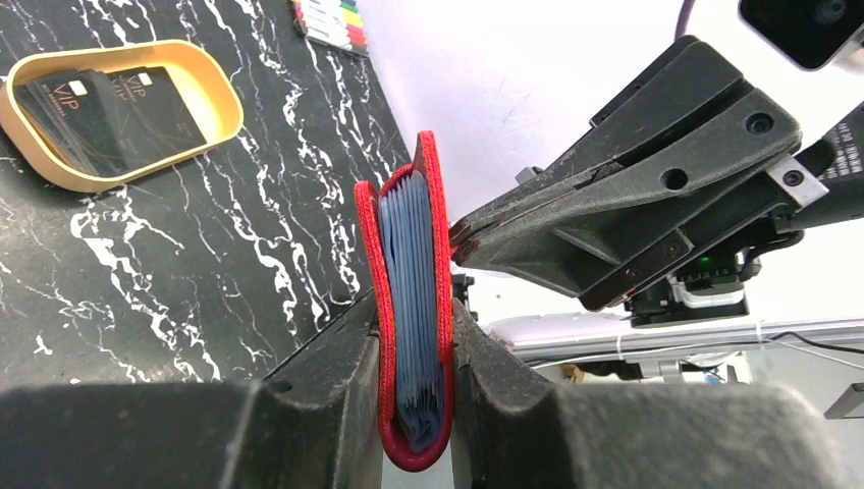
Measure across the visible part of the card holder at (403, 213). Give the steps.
Actual size ~ 1.8 cm
Edges: (377, 306), (451, 298)
Apparent size = sqrt((451 - 377)**2 + (306 - 298)**2) = 74 px
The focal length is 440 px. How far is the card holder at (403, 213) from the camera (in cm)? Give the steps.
Depth = focal length * actual size / apparent size = 440 * 1.8 / 74 = 10.7 cm
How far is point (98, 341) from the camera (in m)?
0.350
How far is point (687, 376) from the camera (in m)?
0.758
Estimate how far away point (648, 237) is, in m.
0.176
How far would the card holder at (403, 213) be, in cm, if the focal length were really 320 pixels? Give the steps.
Depth = focal length * actual size / apparent size = 320 * 1.8 / 74 = 7.8 cm
